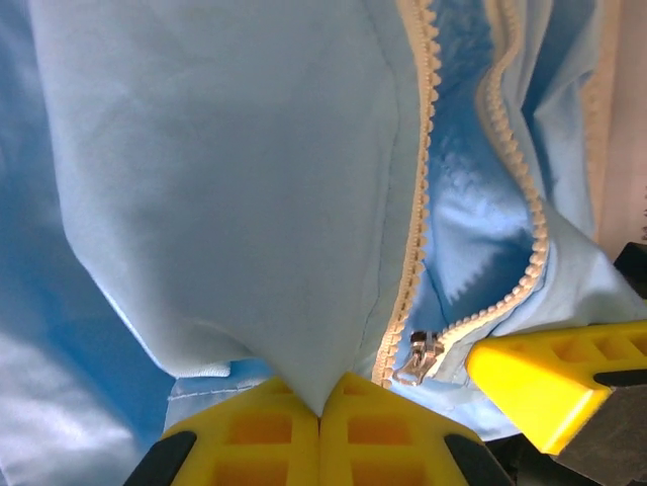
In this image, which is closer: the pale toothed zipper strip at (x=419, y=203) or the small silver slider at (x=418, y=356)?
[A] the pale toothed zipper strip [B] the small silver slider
[A] the pale toothed zipper strip

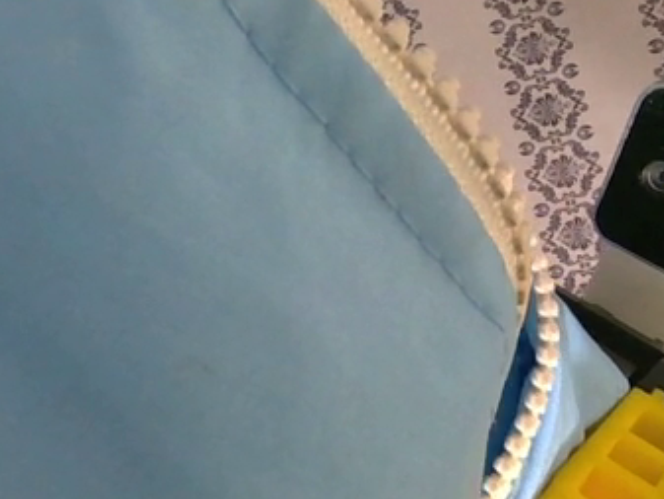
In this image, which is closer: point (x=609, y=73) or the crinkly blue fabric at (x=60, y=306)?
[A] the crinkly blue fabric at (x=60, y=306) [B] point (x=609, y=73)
[A] the crinkly blue fabric at (x=60, y=306)

